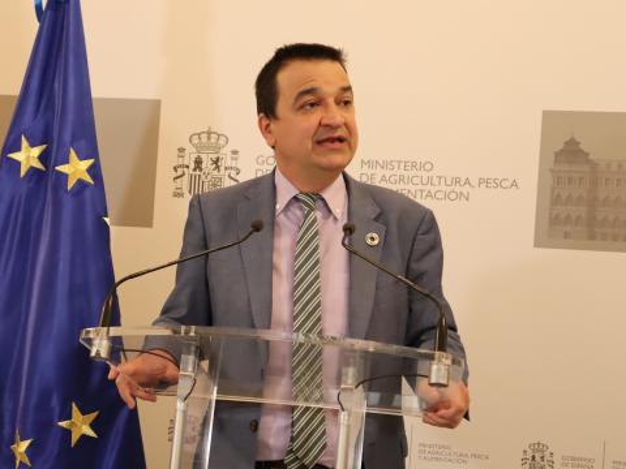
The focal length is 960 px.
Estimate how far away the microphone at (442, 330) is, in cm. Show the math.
Edges: (346, 223), (447, 384)
True size across the view ≈ 37.5 cm
Apparent size = √((447 - 346)² + (384 - 223)²) = 190 px
Depth = focal length · true size / apparent size = 960 · 37.5 / 190 = 189.5 cm
